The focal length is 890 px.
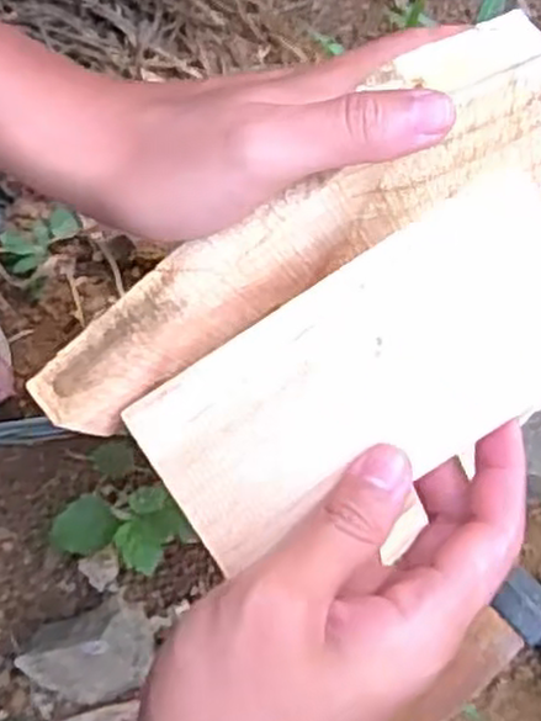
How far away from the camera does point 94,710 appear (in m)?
0.505

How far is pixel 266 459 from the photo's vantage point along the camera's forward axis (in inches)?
11.78

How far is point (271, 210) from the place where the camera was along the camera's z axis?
28.7 cm

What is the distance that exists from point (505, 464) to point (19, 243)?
12.53 inches

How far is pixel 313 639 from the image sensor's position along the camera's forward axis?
24.8 centimetres

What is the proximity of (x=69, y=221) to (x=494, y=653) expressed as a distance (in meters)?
0.330

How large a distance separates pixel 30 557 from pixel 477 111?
35.0 cm

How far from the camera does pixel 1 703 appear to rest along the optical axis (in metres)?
0.503

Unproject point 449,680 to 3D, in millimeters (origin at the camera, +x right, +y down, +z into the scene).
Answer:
(95, 169, 474)

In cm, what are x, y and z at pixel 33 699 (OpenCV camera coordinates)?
(-12.4, 17.9, 50.1)

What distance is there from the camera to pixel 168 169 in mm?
270

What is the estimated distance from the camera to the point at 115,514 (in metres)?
0.481

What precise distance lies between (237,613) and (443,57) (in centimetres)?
18.8

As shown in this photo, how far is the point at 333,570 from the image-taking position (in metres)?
0.261

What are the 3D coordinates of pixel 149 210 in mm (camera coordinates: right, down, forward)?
(-37, -47, 279)

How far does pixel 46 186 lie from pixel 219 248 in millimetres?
57

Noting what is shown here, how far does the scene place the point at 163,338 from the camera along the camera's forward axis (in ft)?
0.963

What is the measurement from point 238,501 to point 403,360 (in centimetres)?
7.2
